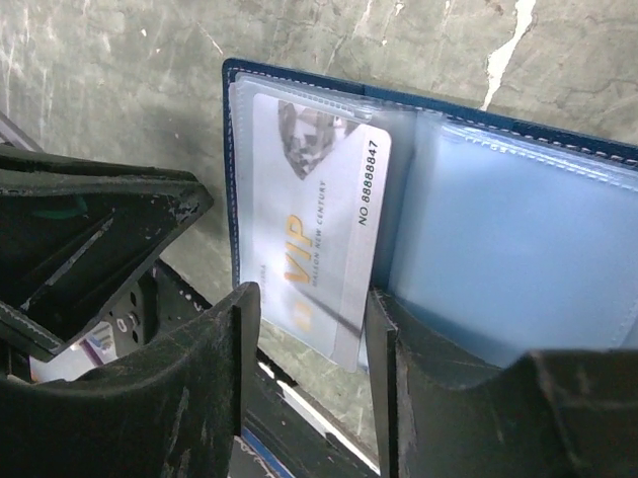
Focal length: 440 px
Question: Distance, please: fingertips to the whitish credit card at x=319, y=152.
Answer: roughly 49 millimetres

